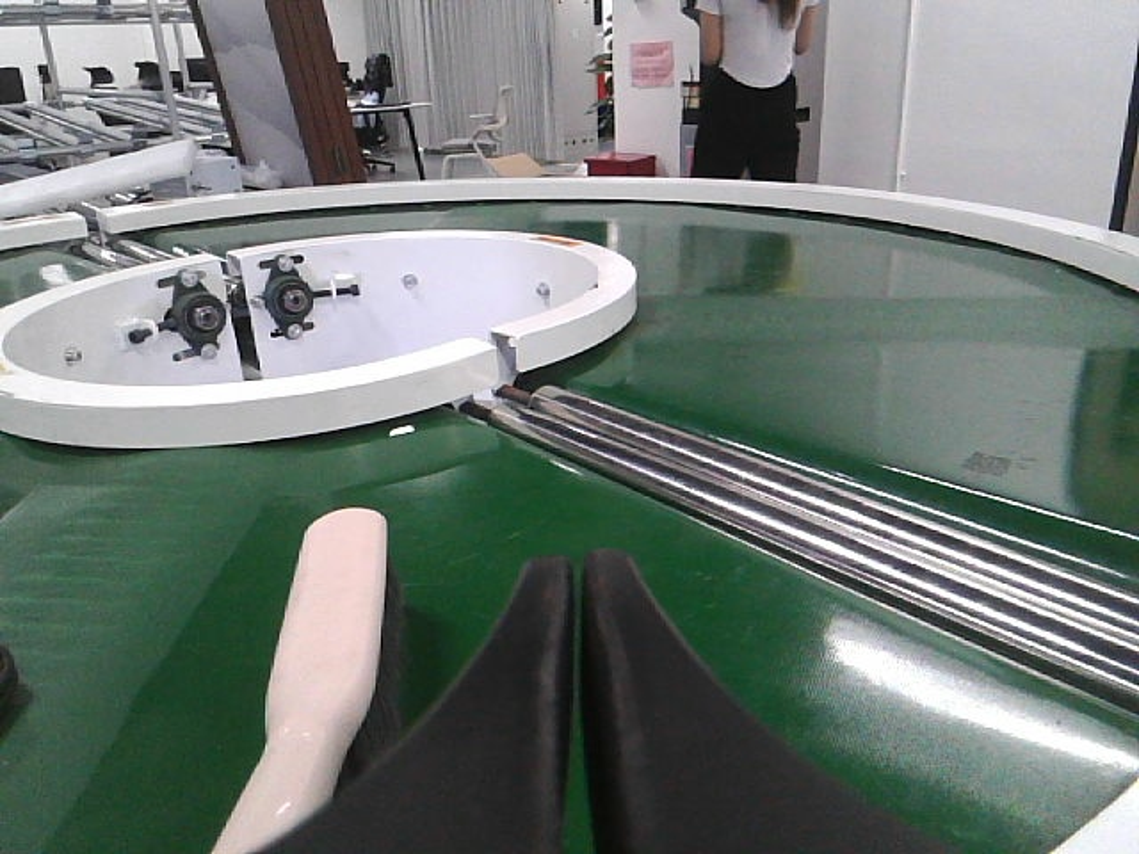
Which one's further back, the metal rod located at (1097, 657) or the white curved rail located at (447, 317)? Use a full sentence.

As for the metal rod located at (1097, 657) and the white curved rail located at (447, 317), the farther away is the white curved rail.

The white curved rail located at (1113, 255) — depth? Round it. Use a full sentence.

The camera sees the white curved rail located at (1113, 255) at a depth of 91 centimeters.

